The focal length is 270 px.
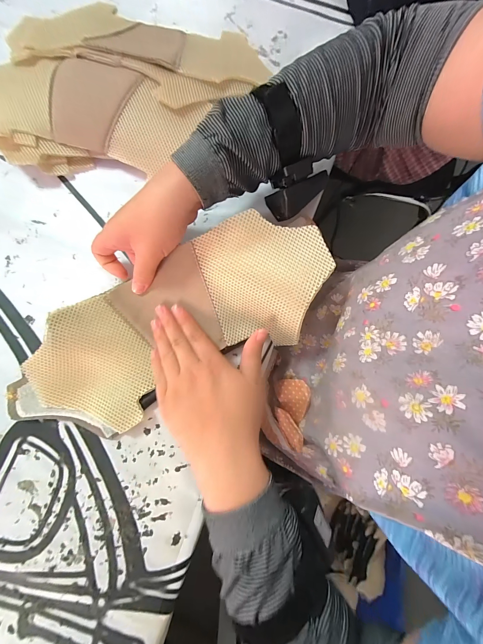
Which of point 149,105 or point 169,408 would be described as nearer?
point 169,408

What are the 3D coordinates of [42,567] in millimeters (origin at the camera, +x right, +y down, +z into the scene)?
(-198, 244, 267)

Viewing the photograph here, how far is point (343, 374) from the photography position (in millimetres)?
244

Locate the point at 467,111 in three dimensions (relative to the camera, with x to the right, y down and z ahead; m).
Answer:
(0.188, -0.176, 0.224)

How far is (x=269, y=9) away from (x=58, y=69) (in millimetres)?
319

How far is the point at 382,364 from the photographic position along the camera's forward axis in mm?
207

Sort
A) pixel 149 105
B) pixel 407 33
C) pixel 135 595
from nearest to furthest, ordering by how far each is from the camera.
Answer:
pixel 407 33
pixel 135 595
pixel 149 105

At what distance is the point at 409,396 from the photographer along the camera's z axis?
0.18 meters

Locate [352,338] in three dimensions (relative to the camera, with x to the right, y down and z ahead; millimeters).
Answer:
(103, 15, 248)

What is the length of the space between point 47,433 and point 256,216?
31.8cm

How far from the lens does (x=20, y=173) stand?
340 millimetres

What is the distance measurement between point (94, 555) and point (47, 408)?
0.15 metres

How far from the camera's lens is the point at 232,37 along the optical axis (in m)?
0.39

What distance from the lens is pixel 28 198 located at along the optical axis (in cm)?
33.6

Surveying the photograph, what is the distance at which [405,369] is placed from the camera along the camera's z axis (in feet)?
0.64

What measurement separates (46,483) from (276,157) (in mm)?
402

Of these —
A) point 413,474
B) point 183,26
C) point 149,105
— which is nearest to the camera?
point 413,474

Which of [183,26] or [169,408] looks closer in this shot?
[169,408]

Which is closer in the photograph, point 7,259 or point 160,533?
point 160,533

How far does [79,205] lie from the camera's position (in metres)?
0.34

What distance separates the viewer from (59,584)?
0.870 feet

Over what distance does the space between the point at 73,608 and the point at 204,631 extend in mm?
1147

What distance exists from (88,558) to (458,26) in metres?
0.57
